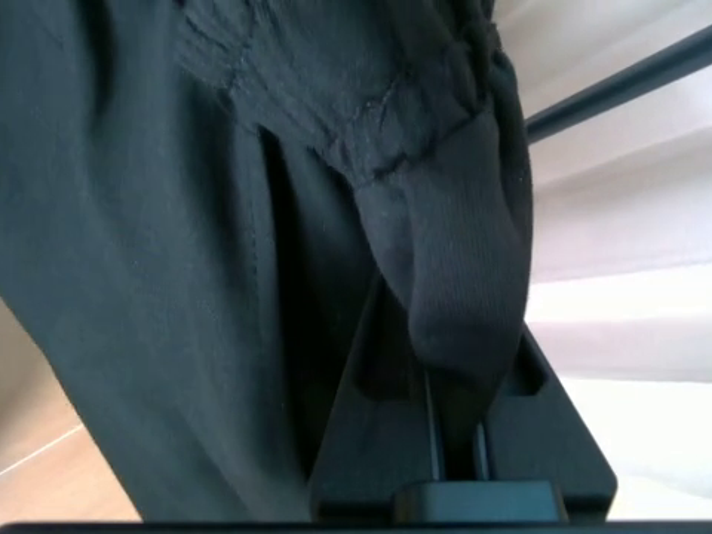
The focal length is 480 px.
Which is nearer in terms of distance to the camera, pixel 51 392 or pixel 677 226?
pixel 677 226

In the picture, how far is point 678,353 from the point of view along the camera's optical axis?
0.548m

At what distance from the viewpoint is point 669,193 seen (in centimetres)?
49.9

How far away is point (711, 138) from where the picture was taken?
0.460 meters

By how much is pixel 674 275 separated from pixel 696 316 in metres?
0.060

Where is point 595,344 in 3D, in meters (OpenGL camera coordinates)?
(0.340, -0.110, -0.645)

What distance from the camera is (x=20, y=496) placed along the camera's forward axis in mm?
898

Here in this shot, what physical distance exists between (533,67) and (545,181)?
17.7 centimetres

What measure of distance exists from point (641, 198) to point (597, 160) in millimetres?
84

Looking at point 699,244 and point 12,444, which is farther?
point 12,444

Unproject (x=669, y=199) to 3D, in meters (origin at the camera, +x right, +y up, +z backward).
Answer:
(0.350, 0.075, -0.499)

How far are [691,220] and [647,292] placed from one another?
0.106 m

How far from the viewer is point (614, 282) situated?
0.573 meters

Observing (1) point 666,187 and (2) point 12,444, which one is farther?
(2) point 12,444

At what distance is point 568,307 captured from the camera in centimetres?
65.2

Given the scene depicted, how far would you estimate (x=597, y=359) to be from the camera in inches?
25.70

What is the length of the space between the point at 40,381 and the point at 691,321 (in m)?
1.073

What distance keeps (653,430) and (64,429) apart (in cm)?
101.6

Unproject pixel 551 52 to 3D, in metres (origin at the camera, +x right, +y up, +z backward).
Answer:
(0.225, 0.246, -0.527)

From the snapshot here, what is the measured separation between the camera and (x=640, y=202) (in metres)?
0.530

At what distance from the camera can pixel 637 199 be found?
53.4 centimetres
